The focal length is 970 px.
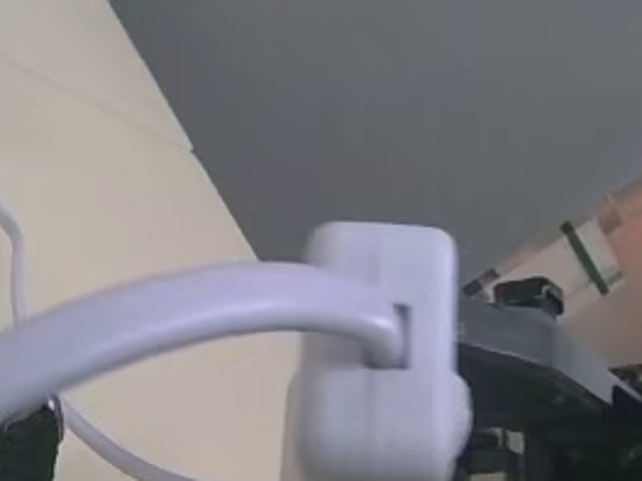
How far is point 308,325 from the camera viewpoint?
8.4 centimetres

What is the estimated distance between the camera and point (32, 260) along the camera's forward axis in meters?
0.347

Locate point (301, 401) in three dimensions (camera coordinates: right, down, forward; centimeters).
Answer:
(-0.2, 1.6, 9.6)

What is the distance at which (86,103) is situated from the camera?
0.517 metres

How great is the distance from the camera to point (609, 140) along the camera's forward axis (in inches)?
31.28

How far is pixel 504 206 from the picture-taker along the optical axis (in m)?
0.804

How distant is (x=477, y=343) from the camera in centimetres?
12.2

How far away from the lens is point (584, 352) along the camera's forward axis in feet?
0.513

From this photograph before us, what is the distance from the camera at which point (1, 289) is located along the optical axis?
1.040ft

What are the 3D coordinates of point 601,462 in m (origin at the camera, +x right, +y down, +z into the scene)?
(0.050, 0.039, 0.168)

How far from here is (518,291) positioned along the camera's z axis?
0.623 feet
